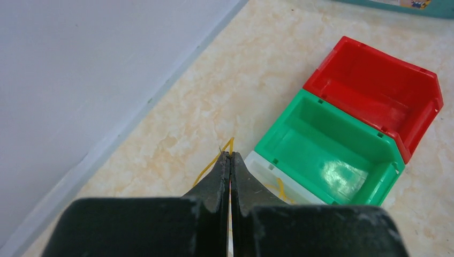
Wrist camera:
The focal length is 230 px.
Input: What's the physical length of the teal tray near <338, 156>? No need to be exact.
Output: 18 cm.
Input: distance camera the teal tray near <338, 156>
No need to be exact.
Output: 38 cm.
